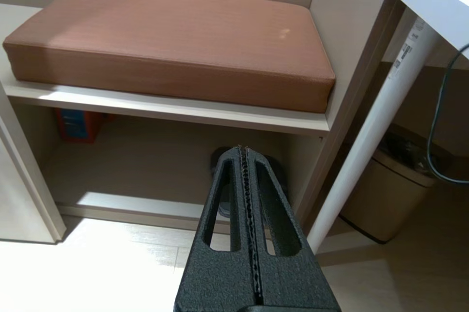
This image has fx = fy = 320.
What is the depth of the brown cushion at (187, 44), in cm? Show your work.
Physical span ≈ 67.5 cm
Endpoints: (20, 26), (327, 60)
Span in the image = √((327 - 20)² + (60 - 26)²) = 309 px
Depth = focal length × physical span / span in the image = 320 × 67.5 / 309 = 69.9 cm
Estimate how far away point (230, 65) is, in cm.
63.5
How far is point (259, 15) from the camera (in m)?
0.83
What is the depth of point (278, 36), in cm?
73.8
